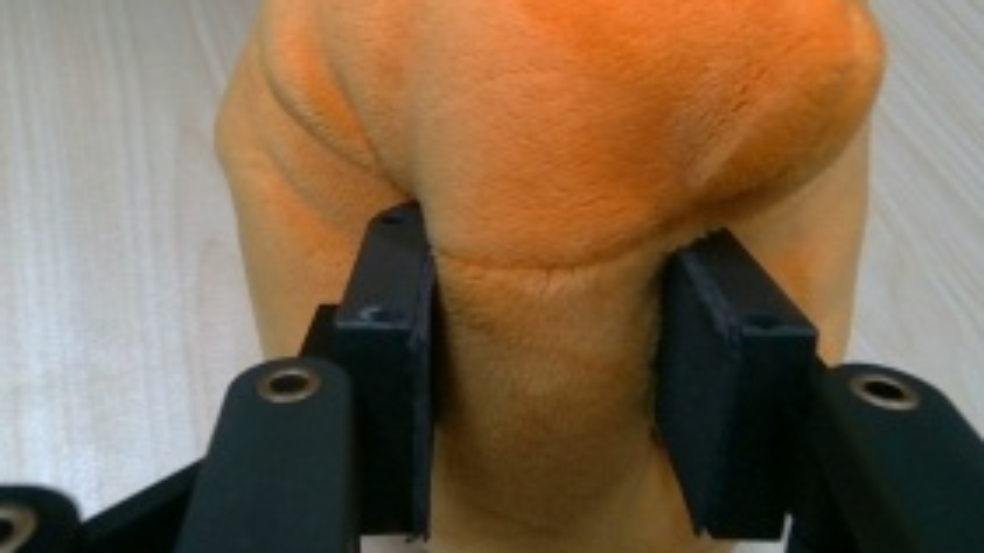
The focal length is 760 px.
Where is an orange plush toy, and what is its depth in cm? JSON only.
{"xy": [565, 50], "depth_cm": 7.8}
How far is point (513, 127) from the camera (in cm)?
8.0
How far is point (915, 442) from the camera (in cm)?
6.1
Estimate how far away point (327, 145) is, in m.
0.10
